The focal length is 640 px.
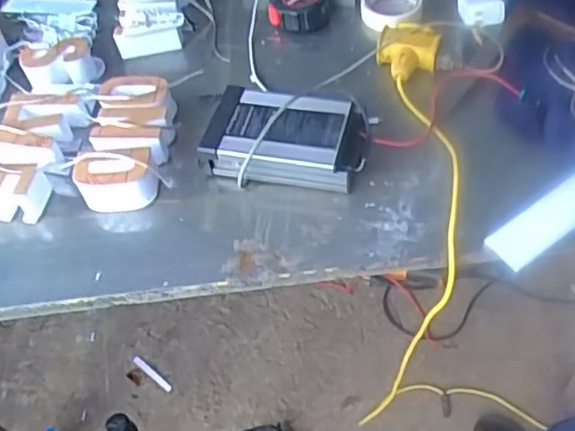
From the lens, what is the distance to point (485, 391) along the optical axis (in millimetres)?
1346

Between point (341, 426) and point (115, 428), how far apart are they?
672mm

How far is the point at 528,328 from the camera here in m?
1.397

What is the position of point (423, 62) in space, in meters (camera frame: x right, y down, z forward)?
(0.182, -0.205, 0.828)

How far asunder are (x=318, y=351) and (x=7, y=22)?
34.88 inches

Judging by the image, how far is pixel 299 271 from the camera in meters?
0.692

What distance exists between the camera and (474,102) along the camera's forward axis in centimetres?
80.7

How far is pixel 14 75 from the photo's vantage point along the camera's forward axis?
2.985 ft

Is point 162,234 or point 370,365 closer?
point 162,234

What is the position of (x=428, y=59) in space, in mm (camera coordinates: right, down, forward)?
(188, -208, 828)

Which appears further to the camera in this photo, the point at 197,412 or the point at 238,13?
the point at 197,412

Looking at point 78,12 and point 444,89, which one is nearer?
point 444,89

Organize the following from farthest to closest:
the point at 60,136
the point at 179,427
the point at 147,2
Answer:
the point at 179,427 → the point at 147,2 → the point at 60,136

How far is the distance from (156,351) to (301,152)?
0.912 m

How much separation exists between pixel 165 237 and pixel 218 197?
7.8cm

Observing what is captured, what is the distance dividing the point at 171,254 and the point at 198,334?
80.5 centimetres

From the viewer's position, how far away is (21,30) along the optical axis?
1038 millimetres

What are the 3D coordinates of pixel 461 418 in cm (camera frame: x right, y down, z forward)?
(36.5, 42.6, 131.1)

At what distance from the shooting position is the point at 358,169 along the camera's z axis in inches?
29.26

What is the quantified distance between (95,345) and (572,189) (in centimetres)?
118.2

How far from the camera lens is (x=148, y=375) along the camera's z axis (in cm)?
148.7

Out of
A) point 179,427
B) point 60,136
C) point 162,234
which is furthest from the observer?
point 179,427

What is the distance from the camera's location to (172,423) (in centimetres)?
141.8
